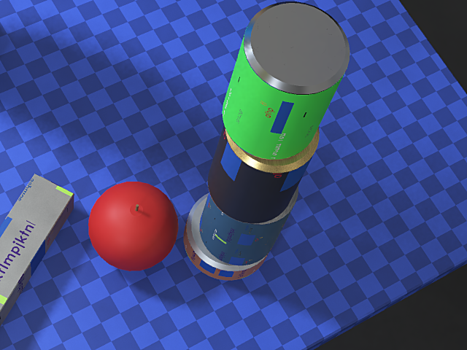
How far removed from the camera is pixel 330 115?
1144 millimetres

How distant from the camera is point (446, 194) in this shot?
1.125 metres

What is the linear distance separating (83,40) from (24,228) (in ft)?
0.778

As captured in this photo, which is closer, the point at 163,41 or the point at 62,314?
the point at 62,314

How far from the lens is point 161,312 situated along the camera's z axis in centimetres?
102.5

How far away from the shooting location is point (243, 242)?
96.2 centimetres

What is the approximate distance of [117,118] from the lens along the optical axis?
1104mm

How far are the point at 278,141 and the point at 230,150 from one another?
53 millimetres

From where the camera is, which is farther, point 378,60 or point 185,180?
point 378,60

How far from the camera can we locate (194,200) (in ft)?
3.539

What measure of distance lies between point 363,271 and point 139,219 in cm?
24.0

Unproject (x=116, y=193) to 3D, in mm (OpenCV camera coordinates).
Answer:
(-107, 17, 992)

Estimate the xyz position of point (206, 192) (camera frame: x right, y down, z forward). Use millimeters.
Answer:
(-27, 18, 1084)

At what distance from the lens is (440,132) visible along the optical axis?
1.156 meters

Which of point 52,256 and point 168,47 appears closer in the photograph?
point 52,256

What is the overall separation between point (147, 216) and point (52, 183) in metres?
0.105

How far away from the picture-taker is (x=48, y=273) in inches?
40.32
